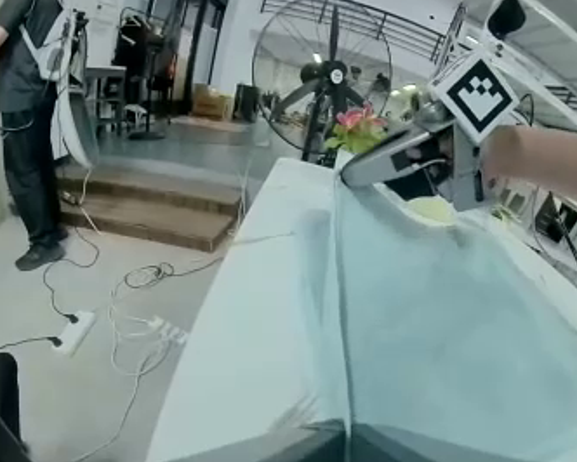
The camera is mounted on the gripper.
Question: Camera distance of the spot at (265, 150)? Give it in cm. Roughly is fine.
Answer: around 339 cm

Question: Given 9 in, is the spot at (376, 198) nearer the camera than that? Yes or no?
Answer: no

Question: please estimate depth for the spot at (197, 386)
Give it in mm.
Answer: around 109 mm

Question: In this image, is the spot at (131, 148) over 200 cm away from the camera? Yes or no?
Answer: yes

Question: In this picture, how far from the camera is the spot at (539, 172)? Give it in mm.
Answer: around 214 mm

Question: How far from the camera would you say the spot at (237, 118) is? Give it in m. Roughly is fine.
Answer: around 5.76 m

